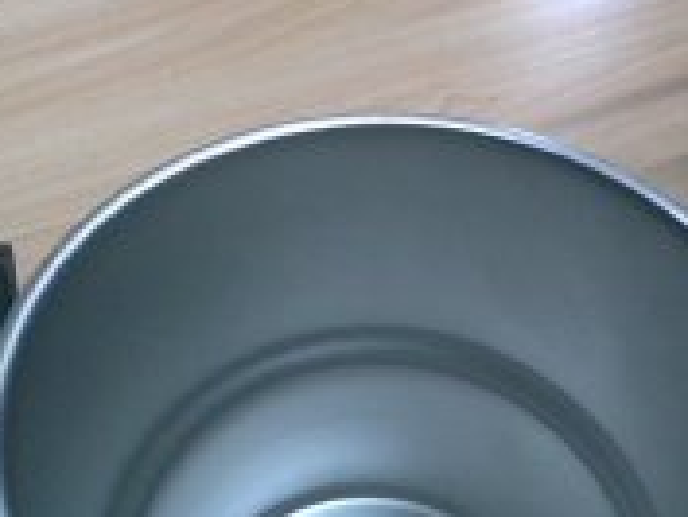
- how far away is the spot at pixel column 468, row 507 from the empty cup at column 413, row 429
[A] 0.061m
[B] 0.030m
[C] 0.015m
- [C] 0.015m
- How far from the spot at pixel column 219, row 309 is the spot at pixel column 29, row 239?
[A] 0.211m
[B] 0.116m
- [B] 0.116m
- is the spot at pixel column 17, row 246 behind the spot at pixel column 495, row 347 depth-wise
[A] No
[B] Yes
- [B] Yes
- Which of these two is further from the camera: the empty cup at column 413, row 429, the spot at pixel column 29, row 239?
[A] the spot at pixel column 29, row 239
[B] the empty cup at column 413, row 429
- [A] the spot at pixel column 29, row 239
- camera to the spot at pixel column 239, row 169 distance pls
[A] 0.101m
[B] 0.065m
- [A] 0.101m
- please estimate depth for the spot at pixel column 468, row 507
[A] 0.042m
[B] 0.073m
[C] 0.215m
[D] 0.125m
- [D] 0.125m
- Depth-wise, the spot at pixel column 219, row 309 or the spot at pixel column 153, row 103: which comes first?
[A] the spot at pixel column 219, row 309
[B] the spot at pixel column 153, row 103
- [A] the spot at pixel column 219, row 309
